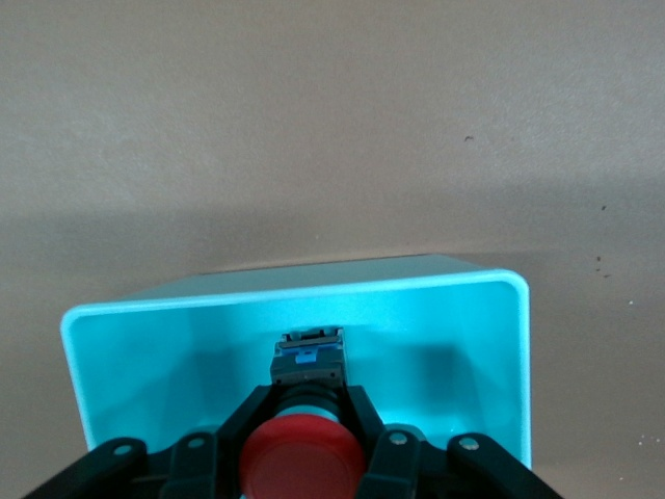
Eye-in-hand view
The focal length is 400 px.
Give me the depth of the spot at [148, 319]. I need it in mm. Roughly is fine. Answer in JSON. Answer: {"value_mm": 160}
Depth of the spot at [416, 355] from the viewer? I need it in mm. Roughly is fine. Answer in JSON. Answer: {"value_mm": 193}
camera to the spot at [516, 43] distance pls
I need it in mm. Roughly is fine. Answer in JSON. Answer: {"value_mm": 170}
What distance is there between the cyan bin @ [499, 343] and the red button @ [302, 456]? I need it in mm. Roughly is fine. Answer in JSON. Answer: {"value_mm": 74}
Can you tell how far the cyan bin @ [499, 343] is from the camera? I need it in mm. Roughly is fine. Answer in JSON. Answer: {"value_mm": 137}
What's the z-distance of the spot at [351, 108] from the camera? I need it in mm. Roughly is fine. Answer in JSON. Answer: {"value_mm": 177}
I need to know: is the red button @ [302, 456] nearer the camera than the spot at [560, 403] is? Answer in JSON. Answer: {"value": true}
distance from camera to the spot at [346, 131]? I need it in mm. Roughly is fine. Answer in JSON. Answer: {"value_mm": 179}
